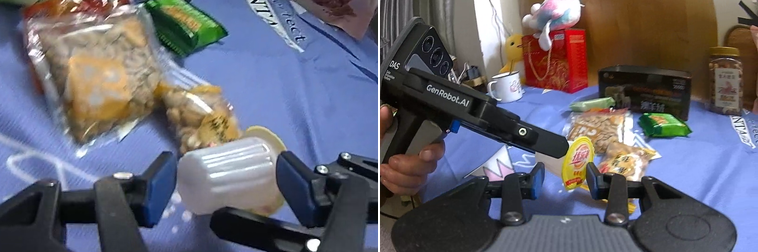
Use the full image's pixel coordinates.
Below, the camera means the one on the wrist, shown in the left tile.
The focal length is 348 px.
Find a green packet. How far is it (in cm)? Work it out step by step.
Location: (184, 25)
Edge pixels: (145, 2), (207, 44)
Size in the image = √((207 - 145)² + (44 - 2)²) = 75 px
True size ≈ 6.7 cm
Distance = focal length · true size / size in the image = 348 · 6.7 / 75 = 31.1 cm
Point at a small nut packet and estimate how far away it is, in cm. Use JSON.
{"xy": [201, 120], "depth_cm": 22.4}
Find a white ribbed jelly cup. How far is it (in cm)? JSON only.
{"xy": [231, 173], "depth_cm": 15.3}
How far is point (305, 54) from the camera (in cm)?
42.9
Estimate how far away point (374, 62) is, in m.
0.556
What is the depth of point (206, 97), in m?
0.242
